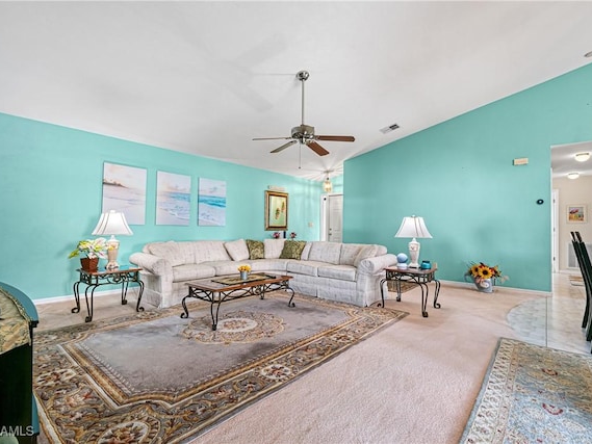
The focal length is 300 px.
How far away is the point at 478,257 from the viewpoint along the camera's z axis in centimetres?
564

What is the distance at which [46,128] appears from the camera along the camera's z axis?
4.14m

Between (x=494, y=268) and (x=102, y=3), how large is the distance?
251 inches

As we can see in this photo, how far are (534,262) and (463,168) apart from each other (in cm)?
205

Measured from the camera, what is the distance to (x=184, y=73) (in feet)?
11.2

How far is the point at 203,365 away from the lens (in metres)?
2.34

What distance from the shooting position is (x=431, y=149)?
622 centimetres

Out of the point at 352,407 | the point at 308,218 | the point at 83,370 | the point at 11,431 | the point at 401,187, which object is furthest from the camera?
the point at 308,218

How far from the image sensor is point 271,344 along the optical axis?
2.77m

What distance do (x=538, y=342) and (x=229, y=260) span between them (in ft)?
14.5

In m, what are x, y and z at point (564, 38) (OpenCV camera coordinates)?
(3.56, -2.43, 3.95)

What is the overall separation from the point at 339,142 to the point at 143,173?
3.76 metres

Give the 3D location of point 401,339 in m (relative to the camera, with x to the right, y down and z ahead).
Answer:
(1.03, 1.15, 2.92)

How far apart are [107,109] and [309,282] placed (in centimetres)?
380

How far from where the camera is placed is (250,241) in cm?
584

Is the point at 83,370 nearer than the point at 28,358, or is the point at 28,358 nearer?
the point at 28,358

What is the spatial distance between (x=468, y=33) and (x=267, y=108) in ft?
8.75

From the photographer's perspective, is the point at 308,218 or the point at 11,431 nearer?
the point at 11,431

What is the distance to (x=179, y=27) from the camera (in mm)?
2746

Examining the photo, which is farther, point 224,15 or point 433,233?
point 433,233

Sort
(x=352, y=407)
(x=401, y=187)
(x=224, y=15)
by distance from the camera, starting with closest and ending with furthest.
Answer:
(x=352, y=407), (x=224, y=15), (x=401, y=187)

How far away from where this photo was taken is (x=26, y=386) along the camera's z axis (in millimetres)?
1045

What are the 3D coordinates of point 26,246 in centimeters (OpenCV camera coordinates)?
(-362, 34, 399)
